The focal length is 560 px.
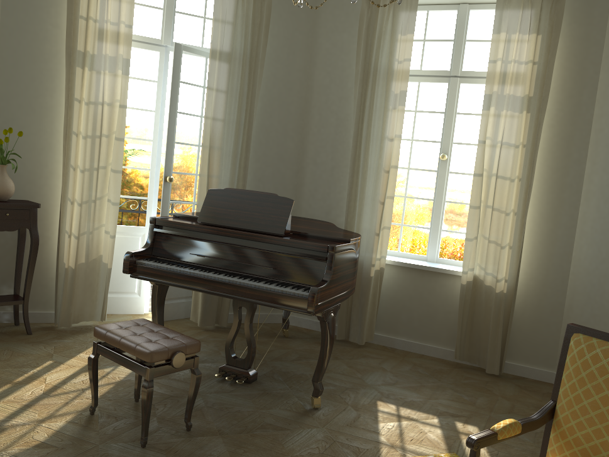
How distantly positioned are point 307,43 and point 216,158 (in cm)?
155

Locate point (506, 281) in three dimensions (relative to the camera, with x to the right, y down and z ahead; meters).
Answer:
(1.76, 0.46, 4.84)

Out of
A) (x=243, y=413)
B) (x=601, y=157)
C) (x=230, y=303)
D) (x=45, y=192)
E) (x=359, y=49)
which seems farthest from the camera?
(x=230, y=303)

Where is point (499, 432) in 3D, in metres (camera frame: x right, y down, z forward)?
(0.74, 0.77, 2.10)

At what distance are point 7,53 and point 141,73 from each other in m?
1.16

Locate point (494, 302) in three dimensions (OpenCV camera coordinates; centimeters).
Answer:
(167, 65, 487)

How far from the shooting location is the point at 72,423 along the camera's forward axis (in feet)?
10.8

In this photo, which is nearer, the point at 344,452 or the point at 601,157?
the point at 344,452

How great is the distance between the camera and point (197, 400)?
3781 mm

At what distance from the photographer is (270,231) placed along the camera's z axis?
12.7ft

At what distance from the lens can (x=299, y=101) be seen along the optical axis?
5.74 metres

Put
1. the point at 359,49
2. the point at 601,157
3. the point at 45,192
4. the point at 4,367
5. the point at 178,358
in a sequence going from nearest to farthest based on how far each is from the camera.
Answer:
the point at 178,358 < the point at 4,367 < the point at 601,157 < the point at 45,192 < the point at 359,49

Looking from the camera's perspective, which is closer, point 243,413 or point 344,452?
point 344,452

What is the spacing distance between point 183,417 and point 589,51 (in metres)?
4.32

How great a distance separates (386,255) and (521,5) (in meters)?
2.48

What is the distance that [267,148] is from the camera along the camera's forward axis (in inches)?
224

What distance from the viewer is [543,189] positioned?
4.88m

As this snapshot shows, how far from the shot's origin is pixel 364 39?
5269 millimetres

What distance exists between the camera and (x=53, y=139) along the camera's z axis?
16.3 ft

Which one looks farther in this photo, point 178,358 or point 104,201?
point 104,201

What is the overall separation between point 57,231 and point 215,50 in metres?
2.21

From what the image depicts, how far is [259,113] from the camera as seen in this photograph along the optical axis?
561 centimetres

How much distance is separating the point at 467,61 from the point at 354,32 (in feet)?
3.77
